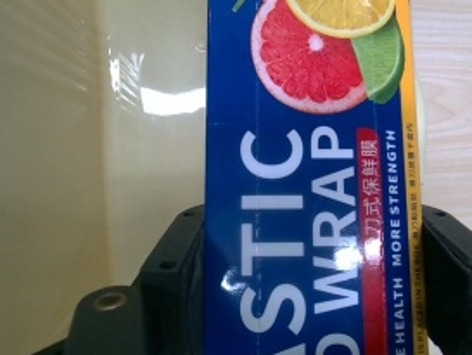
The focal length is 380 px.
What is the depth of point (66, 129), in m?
0.20
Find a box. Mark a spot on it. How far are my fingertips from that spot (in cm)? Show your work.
Where the fingertips would meet: at (305, 232), depth ≈ 11.4 cm
Box: at (308, 215), depth ≈ 8.7 cm
Forward = object depth - fingertip depth = 8.7 - 11.4 = -2.7 cm
Right of the fingertips ≈ -0.1 cm
Down from the fingertips ≈ -0.6 cm
Distance = sqrt(forward^2 + right^2 + down^2) = sqrt((-2.7)^2 + (-0.1)^2 + (-0.6)^2) = 2.8 cm
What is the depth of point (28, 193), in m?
0.16
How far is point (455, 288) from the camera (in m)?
0.08
